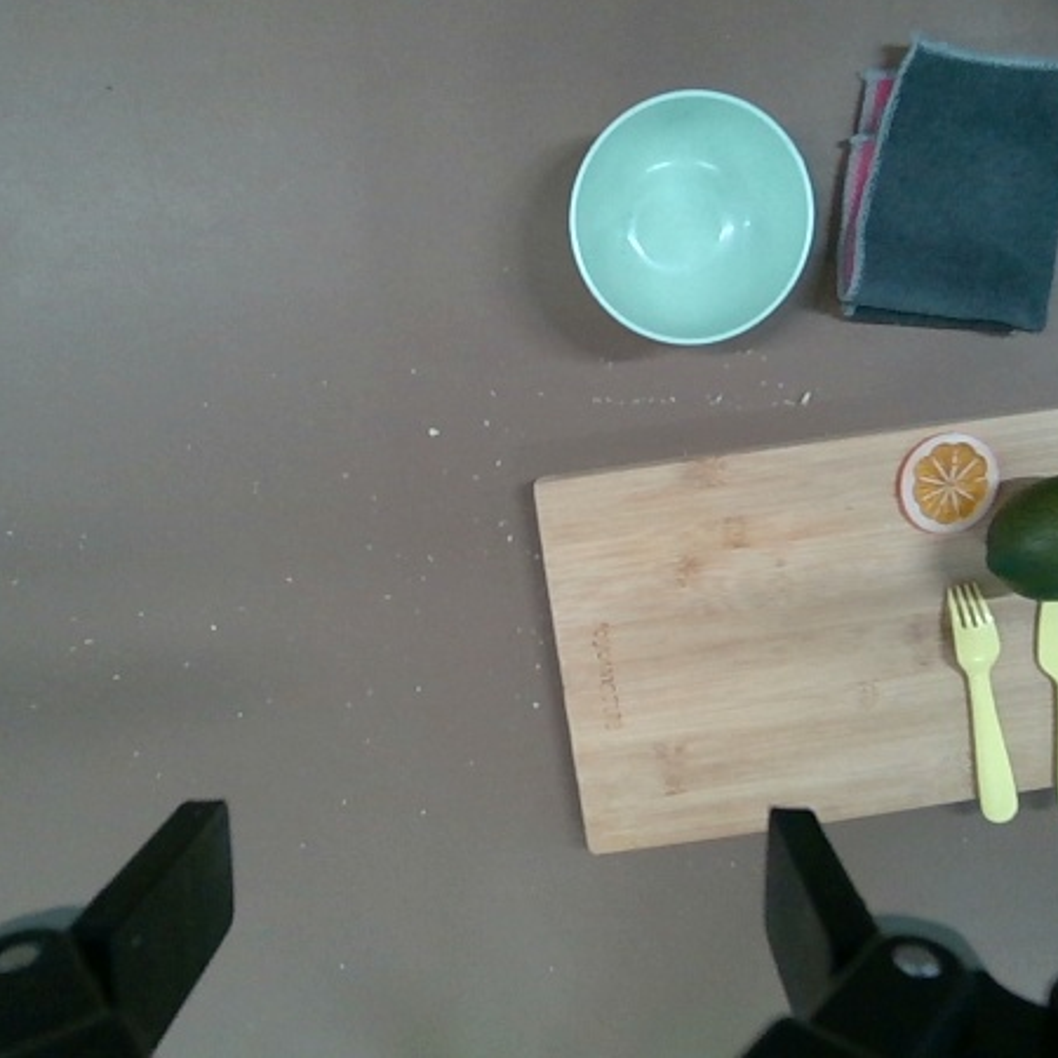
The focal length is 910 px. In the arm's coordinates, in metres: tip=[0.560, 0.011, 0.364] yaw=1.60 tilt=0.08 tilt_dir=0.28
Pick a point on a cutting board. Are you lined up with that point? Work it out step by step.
Cutting board: at (753, 621)
Where the gripper would land: (529, 482)
Error right in the image ≈ 0.128 m
Error up in the image ≈ -0.083 m
Image right, in the arm's axes = (cos(yaw), sin(yaw)) = (cos(1.60), sin(1.60)) = (-0.029, 1.000)
Image up, in the arm's axes = (-sin(yaw), cos(yaw)) = (-1.000, -0.029)
Move = error right · image right + error up · image up = 0.128 · (-0.029, 1.000) + (-0.083) · (-1.000, -0.029) = (0.079, 0.130) m
Goal = tip + move = (0.560, 0.011) + (0.079, 0.130) = (0.639, 0.141) m
Distance to move = √(0.079² + 0.130²) = 0.152 m
Lined up (within 0.02 m)? 0.152 ≥ 0.02, so no
